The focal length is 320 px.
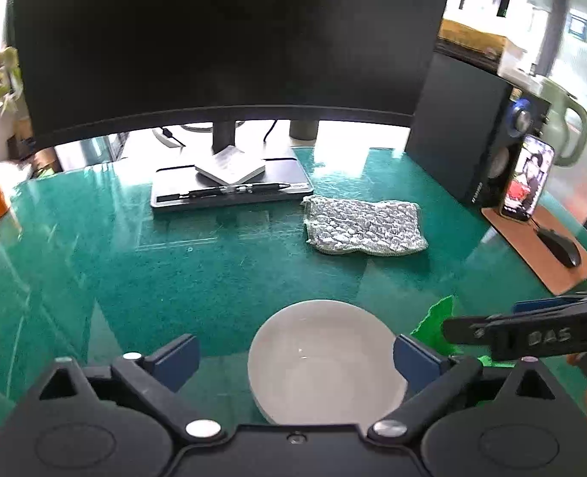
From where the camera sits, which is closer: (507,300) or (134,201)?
(507,300)

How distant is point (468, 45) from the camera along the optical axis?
1.314ft

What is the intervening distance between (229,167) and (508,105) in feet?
1.410

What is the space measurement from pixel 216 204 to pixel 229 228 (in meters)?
0.047

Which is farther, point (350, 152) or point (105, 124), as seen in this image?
point (350, 152)

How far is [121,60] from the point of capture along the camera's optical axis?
27.8 centimetres

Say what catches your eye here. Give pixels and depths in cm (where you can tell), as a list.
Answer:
- mouse [558, 246]: 41.0 cm
- dark monitor [229, 38]: 30.2 cm
- speaker [460, 137]: 46.7 cm
- white bowl [327, 363]
- green glass-topped desk [164, 274]
- pen [233, 188]: 41.2 cm

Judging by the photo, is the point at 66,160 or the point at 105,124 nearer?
the point at 105,124

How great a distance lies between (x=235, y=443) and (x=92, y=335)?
0.869 ft

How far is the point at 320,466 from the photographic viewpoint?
0.048 m

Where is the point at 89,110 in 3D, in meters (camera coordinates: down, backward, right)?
(-0.157, -0.302, -0.243)

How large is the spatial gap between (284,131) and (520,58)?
20.82 inches

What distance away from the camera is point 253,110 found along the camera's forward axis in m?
0.372

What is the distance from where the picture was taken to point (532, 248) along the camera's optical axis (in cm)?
42.1

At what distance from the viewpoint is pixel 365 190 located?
478 millimetres

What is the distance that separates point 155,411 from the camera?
63mm

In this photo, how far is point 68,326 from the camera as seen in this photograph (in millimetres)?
247

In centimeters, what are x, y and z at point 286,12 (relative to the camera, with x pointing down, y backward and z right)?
(-25.6, -29.4, -0.8)
